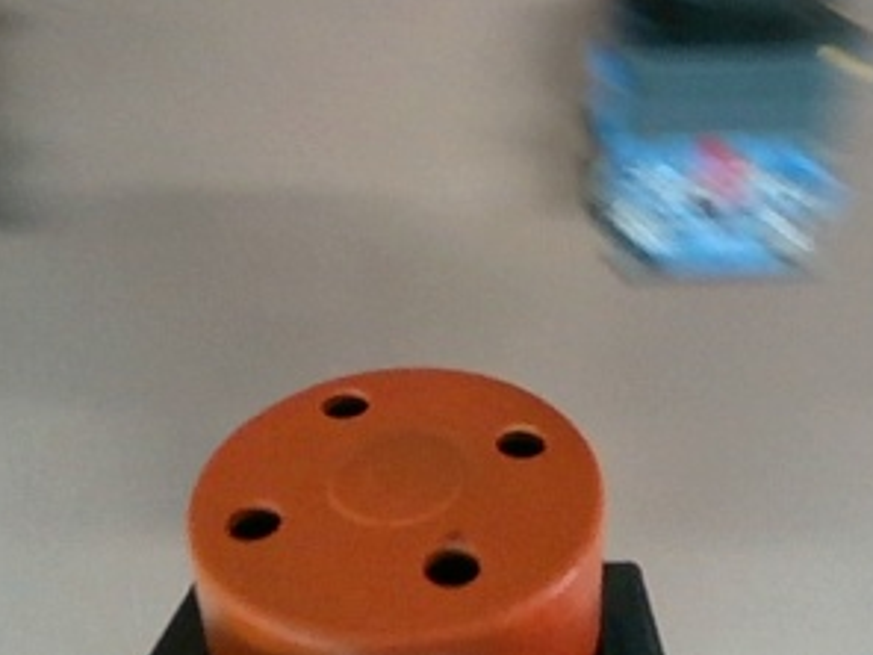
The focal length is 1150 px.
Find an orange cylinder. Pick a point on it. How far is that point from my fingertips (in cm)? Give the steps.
Where the fingertips would meet: at (421, 625), depth ≈ 16.4 cm
Orange cylinder: at (396, 532), depth ≈ 11.4 cm
Forward = object depth - fingertip depth = 11.4 - 16.4 = -5.0 cm
Right of the fingertips ≈ 0.1 cm
Down from the fingertips ≈ -2.8 cm
Straight-line distance = √(forward² + right² + down²) = √((-5.0)² + 0.1² + (-2.8)²) = 5.7 cm
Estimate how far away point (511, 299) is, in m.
0.220
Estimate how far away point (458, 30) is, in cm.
19.2
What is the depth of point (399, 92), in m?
0.196
